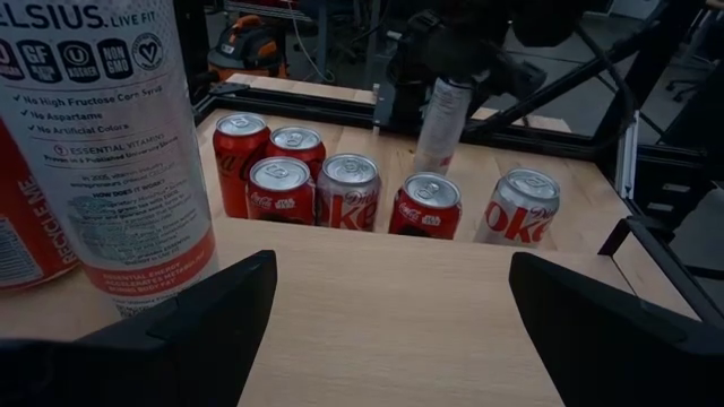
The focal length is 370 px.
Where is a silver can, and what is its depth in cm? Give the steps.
Position in the image: (351, 182)
Edges: (318, 188), (379, 194)
Size in pixels = √((379 - 318)² + (194 - 188)²) = 61 px
Actual size ≈ 5.8 cm
Distance from the camera = focal length · actual size / size in pixels = 370 · 5.8 / 61 = 35.2 cm
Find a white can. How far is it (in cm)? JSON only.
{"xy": [96, 109], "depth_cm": 11.1}
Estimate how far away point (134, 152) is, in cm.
12.4
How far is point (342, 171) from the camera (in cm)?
34.9
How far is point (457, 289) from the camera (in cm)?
22.0
